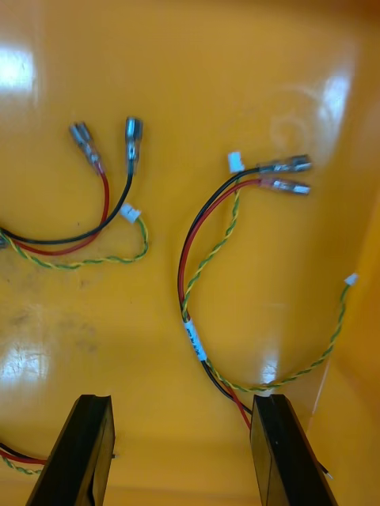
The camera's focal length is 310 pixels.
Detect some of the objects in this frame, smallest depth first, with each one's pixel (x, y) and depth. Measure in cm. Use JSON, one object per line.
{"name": "wire harness", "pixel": [80, 133], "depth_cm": 12.7}
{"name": "wire harness", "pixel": [233, 184], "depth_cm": 14.0}

